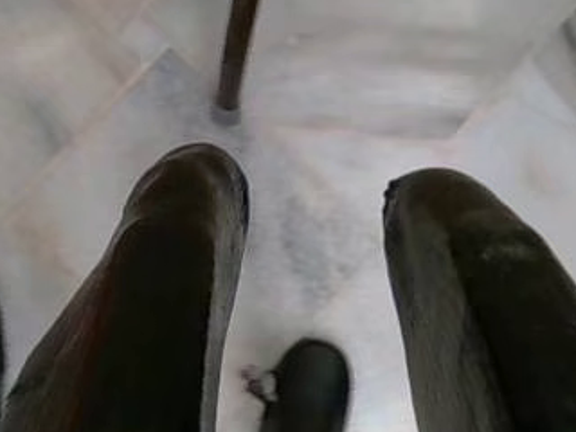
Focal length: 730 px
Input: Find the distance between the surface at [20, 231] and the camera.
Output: About 65.2 cm.
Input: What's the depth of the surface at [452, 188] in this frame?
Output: About 9.2 cm.
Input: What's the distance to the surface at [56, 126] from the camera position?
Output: About 65.6 cm.
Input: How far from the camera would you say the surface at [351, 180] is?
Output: About 66.7 cm.
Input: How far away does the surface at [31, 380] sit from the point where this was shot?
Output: About 6.2 cm.
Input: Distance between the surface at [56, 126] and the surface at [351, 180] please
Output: About 27.5 cm.
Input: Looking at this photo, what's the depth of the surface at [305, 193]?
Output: About 66.4 cm.
